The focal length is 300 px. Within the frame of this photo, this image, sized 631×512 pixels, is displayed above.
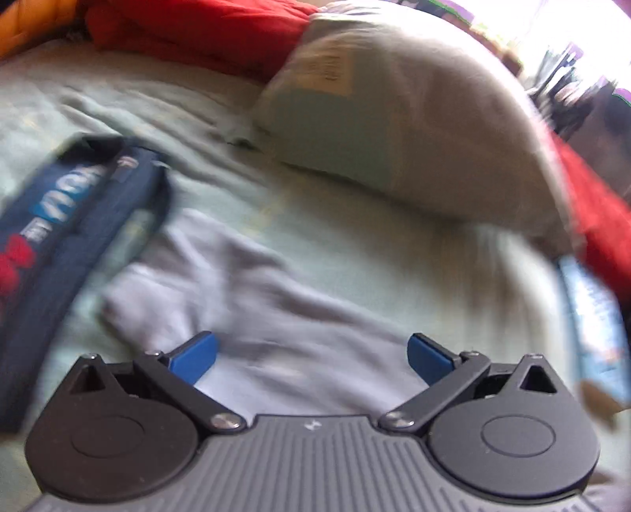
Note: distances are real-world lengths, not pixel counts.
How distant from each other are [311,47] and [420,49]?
0.408 ft

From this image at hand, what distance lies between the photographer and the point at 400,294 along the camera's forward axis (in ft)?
0.663

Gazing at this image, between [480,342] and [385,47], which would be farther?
[385,47]

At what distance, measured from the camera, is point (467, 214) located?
277 mm

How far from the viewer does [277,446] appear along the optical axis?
0.051 metres

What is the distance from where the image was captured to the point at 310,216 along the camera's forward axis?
8.68 inches

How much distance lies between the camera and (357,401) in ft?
0.470

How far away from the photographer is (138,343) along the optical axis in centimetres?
12.2

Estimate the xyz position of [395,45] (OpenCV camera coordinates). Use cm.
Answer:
(9.2, -24.5, 24.9)

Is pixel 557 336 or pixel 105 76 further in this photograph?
pixel 105 76

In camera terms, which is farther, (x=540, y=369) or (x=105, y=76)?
(x=105, y=76)

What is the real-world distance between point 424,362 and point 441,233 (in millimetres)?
190

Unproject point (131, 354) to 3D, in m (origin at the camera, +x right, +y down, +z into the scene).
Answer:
(-0.087, 0.042, 0.117)

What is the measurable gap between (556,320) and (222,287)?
1.187ft

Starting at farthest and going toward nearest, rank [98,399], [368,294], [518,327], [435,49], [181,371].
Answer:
[435,49] > [518,327] > [368,294] > [181,371] > [98,399]

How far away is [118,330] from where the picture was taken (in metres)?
0.121

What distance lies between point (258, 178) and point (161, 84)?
230mm

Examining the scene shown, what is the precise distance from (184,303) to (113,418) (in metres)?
0.098

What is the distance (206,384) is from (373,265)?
5.50 inches

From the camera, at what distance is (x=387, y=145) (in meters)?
0.249

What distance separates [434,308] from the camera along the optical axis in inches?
8.06

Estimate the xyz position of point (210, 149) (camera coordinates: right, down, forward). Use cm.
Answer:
(-9.0, -10.3, 23.4)

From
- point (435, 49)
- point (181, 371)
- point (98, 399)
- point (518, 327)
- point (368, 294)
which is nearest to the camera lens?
point (98, 399)
